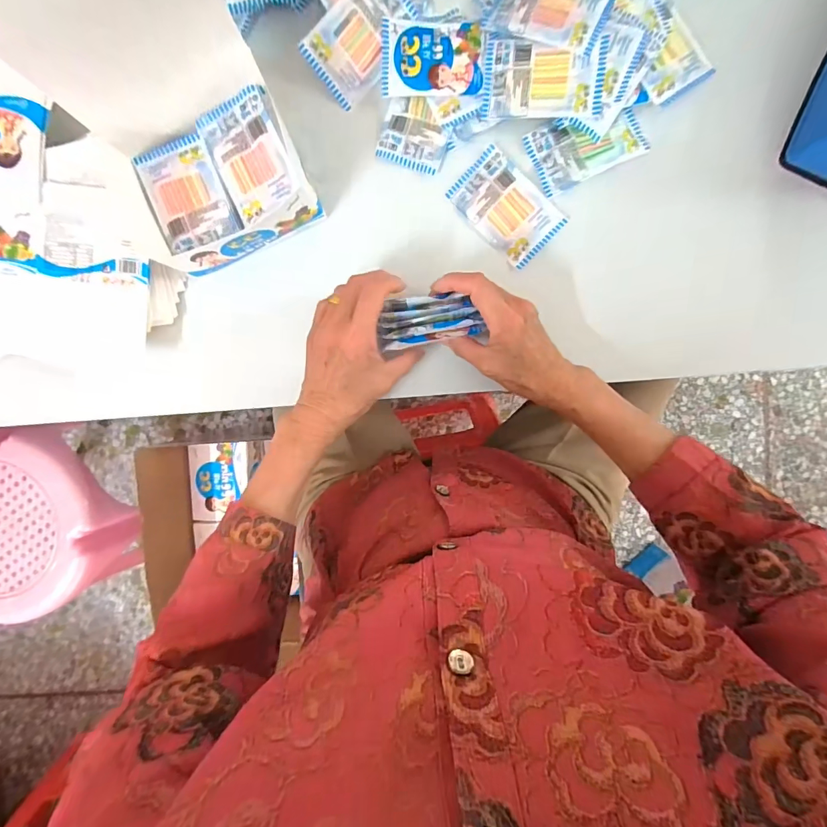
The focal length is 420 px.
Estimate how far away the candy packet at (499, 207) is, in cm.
40.2
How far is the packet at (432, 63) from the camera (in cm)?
38.0
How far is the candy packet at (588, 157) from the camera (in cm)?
38.7
